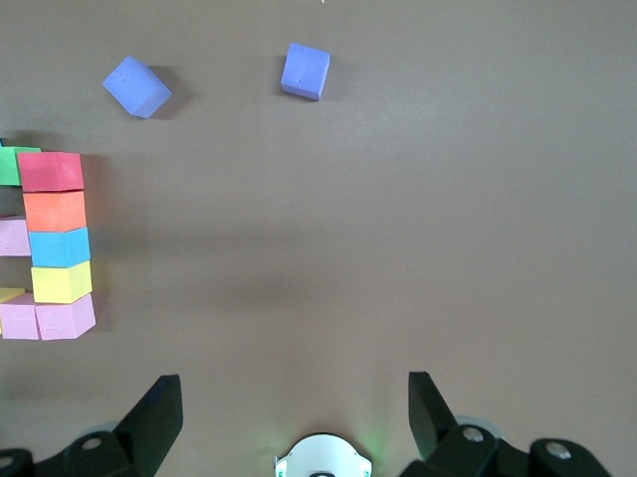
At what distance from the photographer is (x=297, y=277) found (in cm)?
68.7

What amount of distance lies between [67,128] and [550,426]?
103.7 centimetres

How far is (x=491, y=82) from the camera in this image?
620mm

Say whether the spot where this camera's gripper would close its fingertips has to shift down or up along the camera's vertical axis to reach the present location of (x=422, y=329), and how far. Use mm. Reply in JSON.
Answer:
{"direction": "down", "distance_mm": 104}

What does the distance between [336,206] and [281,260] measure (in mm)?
137

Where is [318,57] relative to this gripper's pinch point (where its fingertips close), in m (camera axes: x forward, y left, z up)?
(0.397, -0.007, 0.328)

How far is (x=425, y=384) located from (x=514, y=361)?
67.8 cm

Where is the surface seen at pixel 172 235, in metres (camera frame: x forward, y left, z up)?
(0.675, 0.260, 0.009)

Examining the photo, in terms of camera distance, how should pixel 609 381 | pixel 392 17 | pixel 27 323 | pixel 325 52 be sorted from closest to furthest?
pixel 325 52, pixel 392 17, pixel 27 323, pixel 609 381

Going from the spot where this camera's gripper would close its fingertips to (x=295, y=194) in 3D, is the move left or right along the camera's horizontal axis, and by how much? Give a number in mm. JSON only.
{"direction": "left", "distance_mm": 33}

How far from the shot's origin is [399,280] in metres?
0.686

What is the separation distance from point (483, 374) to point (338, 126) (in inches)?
20.71

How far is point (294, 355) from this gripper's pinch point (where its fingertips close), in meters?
0.575

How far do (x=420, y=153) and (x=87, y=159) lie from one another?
1.855 ft

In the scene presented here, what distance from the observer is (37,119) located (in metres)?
0.639

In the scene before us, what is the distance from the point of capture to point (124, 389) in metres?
0.735

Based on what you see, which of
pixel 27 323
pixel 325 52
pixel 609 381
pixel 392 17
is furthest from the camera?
pixel 609 381

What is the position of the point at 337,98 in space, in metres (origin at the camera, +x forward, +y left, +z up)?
(0.627, -0.028, 0.231)

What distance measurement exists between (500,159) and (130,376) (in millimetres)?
777

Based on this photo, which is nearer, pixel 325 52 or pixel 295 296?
pixel 325 52

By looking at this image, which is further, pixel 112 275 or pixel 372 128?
pixel 112 275

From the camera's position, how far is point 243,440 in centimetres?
75.4

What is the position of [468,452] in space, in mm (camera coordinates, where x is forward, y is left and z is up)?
(99, -38, -55)

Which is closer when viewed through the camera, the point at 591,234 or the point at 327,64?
the point at 327,64

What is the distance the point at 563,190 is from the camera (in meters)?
0.652

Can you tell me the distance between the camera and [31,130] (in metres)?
0.643

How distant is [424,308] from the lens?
2.283 ft
